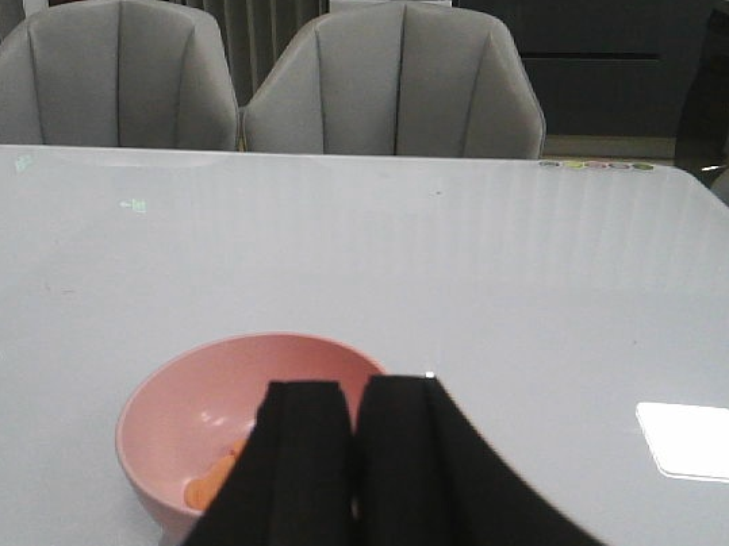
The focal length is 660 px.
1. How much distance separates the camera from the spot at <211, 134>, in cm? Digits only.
108.3
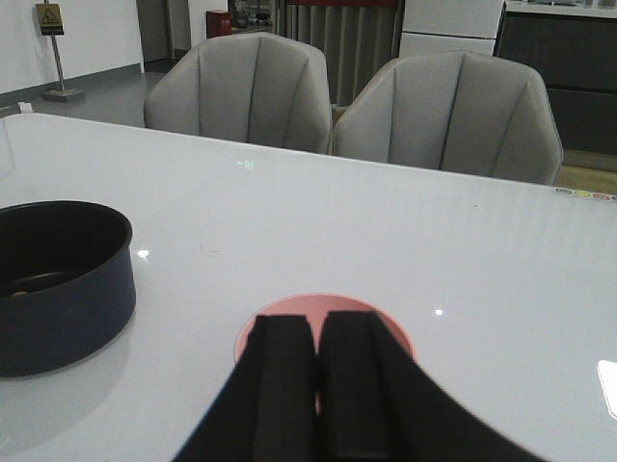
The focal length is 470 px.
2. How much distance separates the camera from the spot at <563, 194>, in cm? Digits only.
78.0
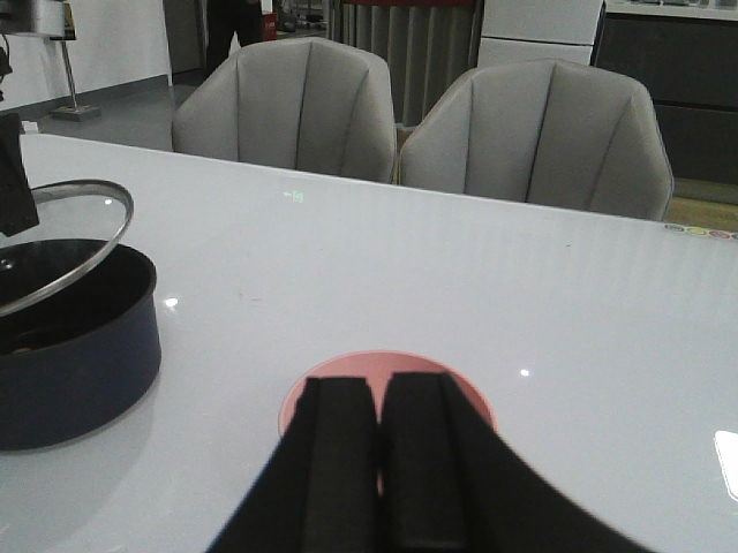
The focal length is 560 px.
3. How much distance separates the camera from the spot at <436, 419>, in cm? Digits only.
10.0
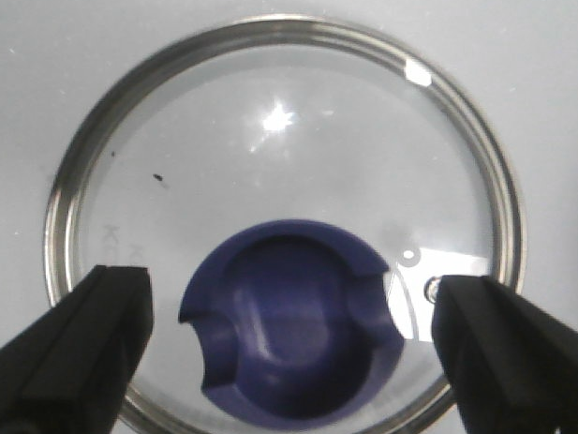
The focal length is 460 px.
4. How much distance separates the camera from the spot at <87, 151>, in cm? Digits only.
15.7
